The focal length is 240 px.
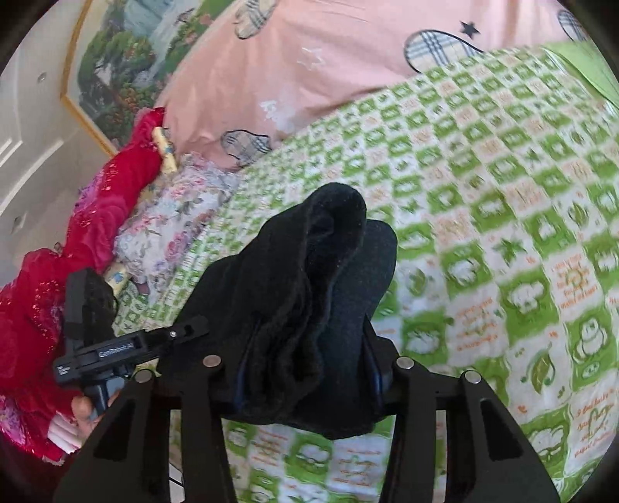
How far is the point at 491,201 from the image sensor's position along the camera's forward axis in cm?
16.7

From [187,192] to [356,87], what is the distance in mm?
545

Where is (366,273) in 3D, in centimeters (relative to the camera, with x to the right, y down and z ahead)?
(2.8, 0.9, 11.1)

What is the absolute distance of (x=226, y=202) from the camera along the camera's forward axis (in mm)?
615

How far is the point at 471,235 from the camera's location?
0.166 m

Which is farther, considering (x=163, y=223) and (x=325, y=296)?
(x=163, y=223)

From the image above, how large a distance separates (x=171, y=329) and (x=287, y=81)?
529mm

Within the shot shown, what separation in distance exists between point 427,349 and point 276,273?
4.78 inches

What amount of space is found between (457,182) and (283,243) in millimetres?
217

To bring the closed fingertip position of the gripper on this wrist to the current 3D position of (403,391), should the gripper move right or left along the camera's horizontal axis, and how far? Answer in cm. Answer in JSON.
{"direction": "right", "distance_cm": 3.0}

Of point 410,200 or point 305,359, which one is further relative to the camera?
point 410,200

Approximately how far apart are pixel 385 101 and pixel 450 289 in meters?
0.386

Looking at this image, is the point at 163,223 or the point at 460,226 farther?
the point at 163,223

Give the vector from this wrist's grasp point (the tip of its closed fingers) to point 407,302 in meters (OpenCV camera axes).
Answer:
(0.080, 0.002, 0.048)

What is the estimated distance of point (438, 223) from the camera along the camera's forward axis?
20.1cm

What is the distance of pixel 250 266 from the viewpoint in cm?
12.4

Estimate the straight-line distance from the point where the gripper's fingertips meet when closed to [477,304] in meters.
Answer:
0.117

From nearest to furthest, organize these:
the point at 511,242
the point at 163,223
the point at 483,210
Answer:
the point at 511,242, the point at 483,210, the point at 163,223

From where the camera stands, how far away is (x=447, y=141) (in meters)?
0.262

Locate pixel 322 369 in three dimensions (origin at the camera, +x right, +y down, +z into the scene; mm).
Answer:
(6, 44, 84)

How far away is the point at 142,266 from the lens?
543mm

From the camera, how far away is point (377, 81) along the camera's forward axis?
1.272 feet

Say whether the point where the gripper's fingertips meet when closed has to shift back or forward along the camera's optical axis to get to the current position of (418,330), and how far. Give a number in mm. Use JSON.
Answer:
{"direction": "forward", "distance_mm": 28}

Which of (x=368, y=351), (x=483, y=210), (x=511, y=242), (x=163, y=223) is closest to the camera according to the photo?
(x=368, y=351)

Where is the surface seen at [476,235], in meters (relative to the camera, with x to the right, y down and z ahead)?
(0.142, -0.016, 0.162)

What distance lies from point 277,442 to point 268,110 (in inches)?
24.40

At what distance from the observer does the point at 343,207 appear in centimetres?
11.1
